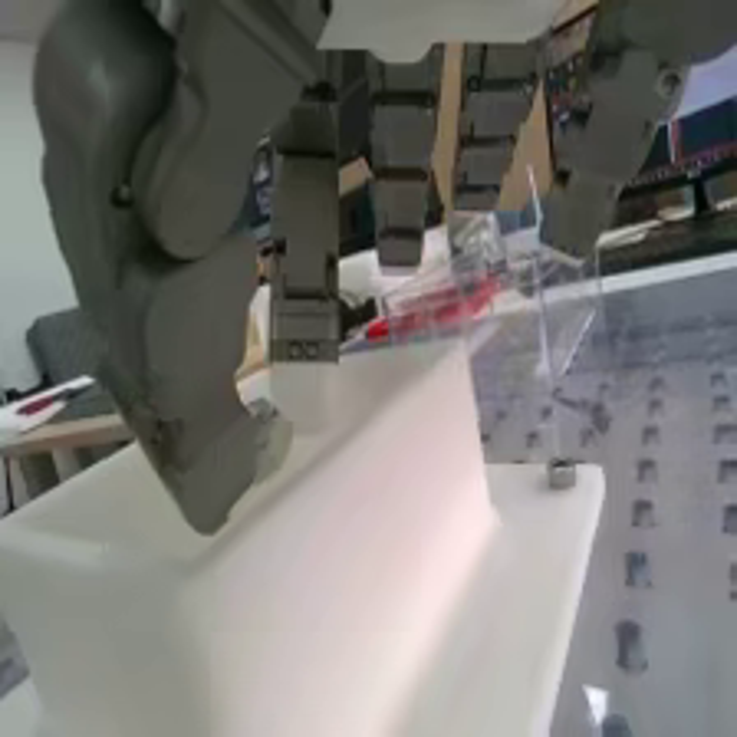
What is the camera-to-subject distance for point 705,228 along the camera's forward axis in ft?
2.665

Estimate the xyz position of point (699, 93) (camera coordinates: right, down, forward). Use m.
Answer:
(0.619, -0.391, 0.849)

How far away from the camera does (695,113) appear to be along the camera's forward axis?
2.807 ft

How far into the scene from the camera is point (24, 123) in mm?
2186

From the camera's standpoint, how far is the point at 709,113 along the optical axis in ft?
2.768

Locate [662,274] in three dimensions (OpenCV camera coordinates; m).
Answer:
(0.457, -0.110, 0.705)

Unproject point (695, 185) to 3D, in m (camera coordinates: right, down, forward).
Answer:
(0.657, -0.278, 0.910)

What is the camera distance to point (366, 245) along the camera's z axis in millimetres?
1283

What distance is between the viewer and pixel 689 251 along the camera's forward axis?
2.396ft

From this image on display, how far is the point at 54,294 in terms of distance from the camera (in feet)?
7.374

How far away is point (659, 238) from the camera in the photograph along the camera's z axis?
2.855 ft

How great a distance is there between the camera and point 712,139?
84.4cm
